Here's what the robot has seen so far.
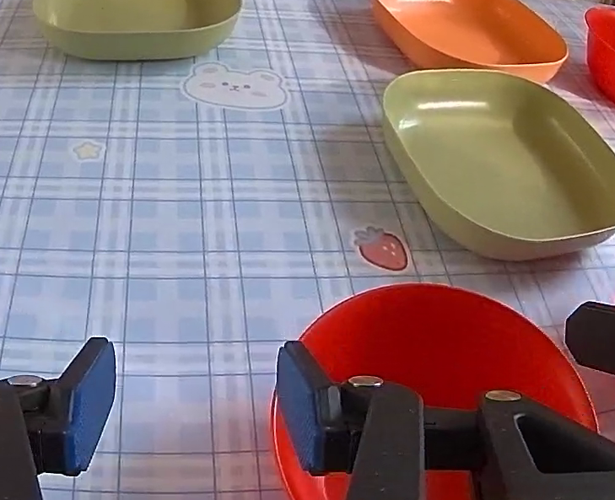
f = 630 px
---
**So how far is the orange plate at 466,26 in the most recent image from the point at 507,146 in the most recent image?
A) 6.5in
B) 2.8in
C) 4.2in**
A) 6.5in

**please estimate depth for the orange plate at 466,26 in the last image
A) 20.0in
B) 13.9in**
A) 20.0in

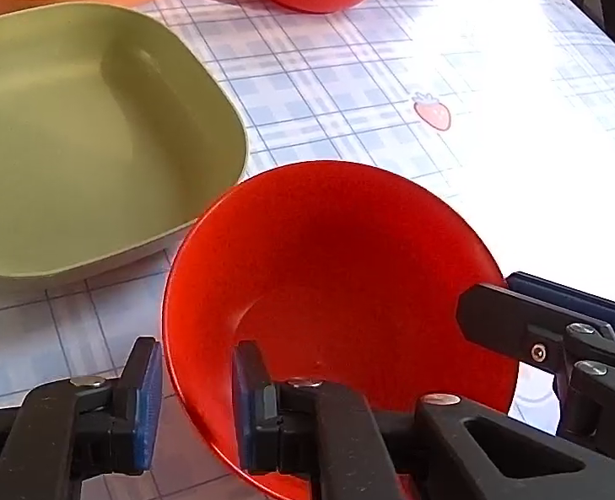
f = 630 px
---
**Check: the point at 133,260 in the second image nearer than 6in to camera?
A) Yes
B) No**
B) No

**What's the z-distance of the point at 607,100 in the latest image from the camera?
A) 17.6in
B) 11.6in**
A) 17.6in

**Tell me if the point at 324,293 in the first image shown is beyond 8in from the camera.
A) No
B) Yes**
B) Yes

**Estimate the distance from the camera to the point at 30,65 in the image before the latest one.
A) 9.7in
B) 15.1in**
B) 15.1in

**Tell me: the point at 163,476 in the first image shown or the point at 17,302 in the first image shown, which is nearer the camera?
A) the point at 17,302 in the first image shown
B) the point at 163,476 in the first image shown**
B) the point at 163,476 in the first image shown

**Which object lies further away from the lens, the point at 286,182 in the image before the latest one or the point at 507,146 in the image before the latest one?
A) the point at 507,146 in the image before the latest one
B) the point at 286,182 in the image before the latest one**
A) the point at 507,146 in the image before the latest one

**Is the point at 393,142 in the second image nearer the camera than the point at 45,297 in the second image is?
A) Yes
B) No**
B) No

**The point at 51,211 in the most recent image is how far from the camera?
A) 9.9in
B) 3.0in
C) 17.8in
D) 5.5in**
A) 9.9in

